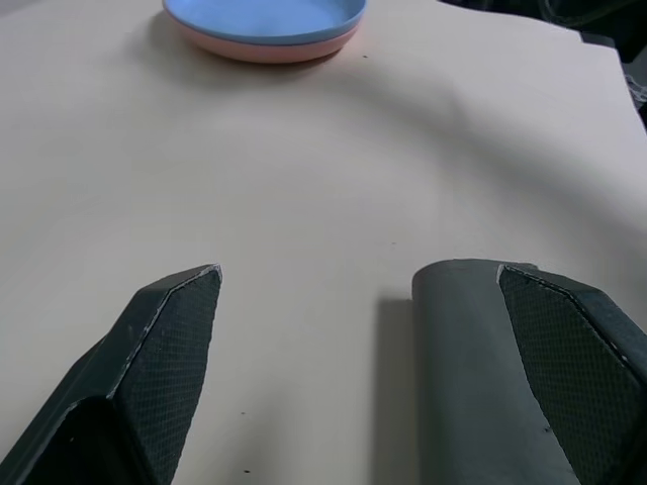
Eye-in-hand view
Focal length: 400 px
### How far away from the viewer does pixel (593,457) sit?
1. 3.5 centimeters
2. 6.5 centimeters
2. 6.5 centimeters

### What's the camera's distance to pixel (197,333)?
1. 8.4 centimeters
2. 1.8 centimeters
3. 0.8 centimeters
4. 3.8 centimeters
1. 8.4 centimeters

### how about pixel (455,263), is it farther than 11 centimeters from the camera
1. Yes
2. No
1. Yes

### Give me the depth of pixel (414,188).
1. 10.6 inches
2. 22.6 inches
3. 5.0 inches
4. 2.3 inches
1. 10.6 inches

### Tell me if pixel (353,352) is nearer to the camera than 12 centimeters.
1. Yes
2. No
2. No

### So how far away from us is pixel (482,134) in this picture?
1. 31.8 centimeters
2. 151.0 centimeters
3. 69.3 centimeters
1. 31.8 centimeters

